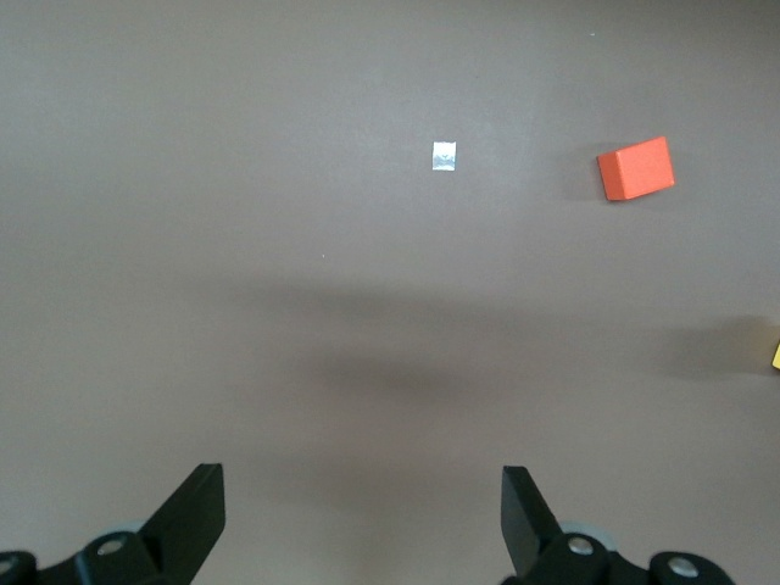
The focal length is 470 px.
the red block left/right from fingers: Right by 9.7 inches.
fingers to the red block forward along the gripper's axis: 12.1 inches.
